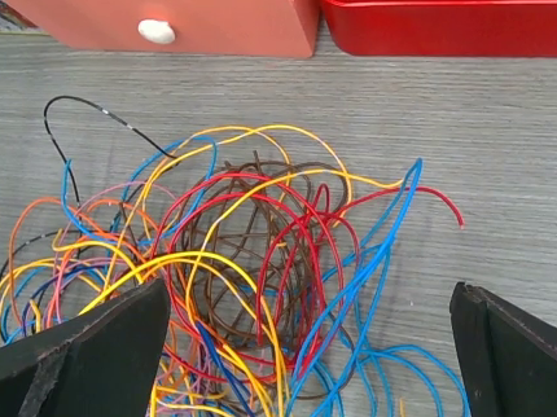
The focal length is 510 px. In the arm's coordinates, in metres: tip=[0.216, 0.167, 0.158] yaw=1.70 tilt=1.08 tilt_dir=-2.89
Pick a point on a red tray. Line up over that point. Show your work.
Red tray: pixel (538, 4)
Where the gripper would land: (372, 317)
Gap right in the image ≈ 0.090 m
Gap up in the image ≈ 0.148 m
Image right, in the arm's axes = (cos(yaw), sin(yaw)) = (cos(1.70), sin(1.70)) = (-0.129, 0.992)
Image up, in the arm's axes = (-sin(yaw), cos(yaw)) = (-0.992, -0.129)
Move = gap right × image right + gap up × image up = 0.090 × (-0.129, 0.992) + 0.148 × (-0.992, -0.129) = (-0.158, 0.070) m
New position = tip + move = (0.216, 0.167) + (-0.158, 0.070) = (0.058, 0.237) m
Length of the move = √((-0.158)² + 0.070²) = 0.173 m
Lined up to begin with (within 0.02 m)? 0.173 ≥ 0.02, so no
